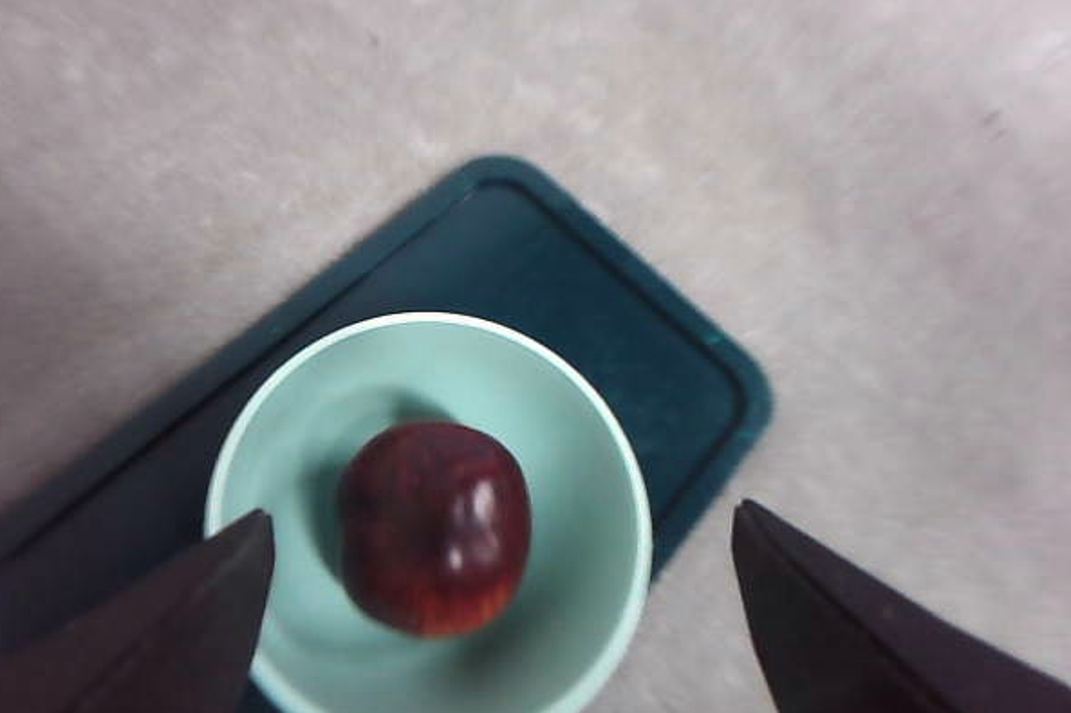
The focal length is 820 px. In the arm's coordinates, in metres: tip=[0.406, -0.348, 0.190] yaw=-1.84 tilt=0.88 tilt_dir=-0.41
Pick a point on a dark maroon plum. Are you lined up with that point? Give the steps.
Dark maroon plum: at (436, 526)
Spot straight below the gripper: (429, 664)
Gap right in the image ≈ -0.003 m
Gap up in the image ≈ 0.030 m
Image right, in the arm's axes = (cos(yaw), sin(yaw)) = (cos(-1.84), sin(-1.84)) = (-0.266, -0.964)
Image up, in the arm's axes = (-sin(yaw), cos(yaw)) = (0.964, -0.266)
Move = gap right * image right + gap up * image up = -0.003 * (-0.266, -0.964) + 0.030 * (0.964, -0.266) = (0.030, -0.005) m
Target = tip + move = (0.406, -0.348) + (0.030, -0.005) = (0.436, -0.353) m
Distance to move = sqrt(0.030^2 + (-0.005)^2) = 0.030 m
Lined up (within 0.02 m)? 0.030 >= 0.02, so no
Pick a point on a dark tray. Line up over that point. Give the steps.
Dark tray: at (530, 250)
Spot straight below the gripper: (429, 664)
Gap right in the image ≈ 0.034 m
Gap up in the image ≈ 0.159 m
Image right, in the arm's axes = (cos(yaw), sin(yaw)) = (cos(-1.84), sin(-1.84)) = (-0.266, -0.964)
Image up, in the arm's axes = (-sin(yaw), cos(yaw)) = (0.964, -0.266)
Move = gap right * image right + gap up * image up = 0.034 * (-0.266, -0.964) + 0.159 * (0.964, -0.266) = (0.144, -0.075) m
Target = tip + move = (0.406, -0.348) + (0.144, -0.075) = (0.550, -0.423) m
Distance to move = sqrt(0.144^2 + (-0.075)^2) = 0.162 m
Lined up before moving (within 0.02 m)? 0.162 >= 0.02, so no
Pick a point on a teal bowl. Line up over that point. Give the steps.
Teal bowl: at (587, 421)
Spot straight below the gripper: (429, 664)
Gap right in the image ≈ 0.044 m
Gap up in the image ≈ 0.066 m
Image right, in the arm's axes = (cos(yaw), sin(yaw)) = (cos(-1.84), sin(-1.84)) = (-0.266, -0.964)
Image up, in the arm's axes = (-sin(yaw), cos(yaw)) = (0.964, -0.266)
Move = gap right * image right + gap up * image up = 0.044 * (-0.266, -0.964) + 0.066 * (0.964, -0.266) = (0.052, -0.060) m
Target = tip + move = (0.406, -0.348) + (0.052, -0.060) = (0.458, -0.408) m
Distance to move = sqrt(0.052^2 + (-0.060)^2) = 0.079 m
Lined up before moving (within 0.02 m)? 0.079 >= 0.02, so no
